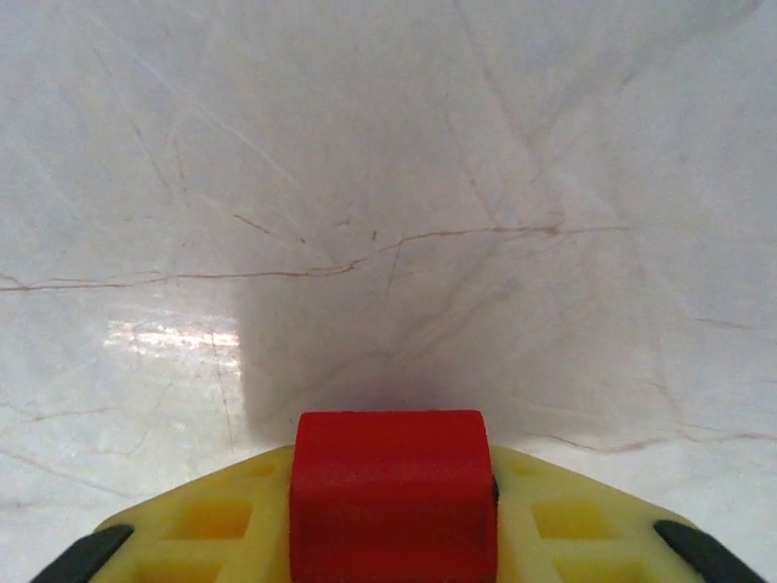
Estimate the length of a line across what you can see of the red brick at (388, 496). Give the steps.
Real size: about 3.1 cm
Opposite edges: (289, 496), (497, 496)
Apparent size = 497 - 289 = 208 px
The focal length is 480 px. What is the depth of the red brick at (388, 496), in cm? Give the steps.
Depth = focal length * real size / apparent size = 480 * 3.1 / 208 = 7.2 cm
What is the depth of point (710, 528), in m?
0.112
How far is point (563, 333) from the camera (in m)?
0.091
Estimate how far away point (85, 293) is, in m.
0.087
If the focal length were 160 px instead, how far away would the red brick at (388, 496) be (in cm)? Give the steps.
Depth = focal length * real size / apparent size = 160 * 3.1 / 208 = 2.4 cm
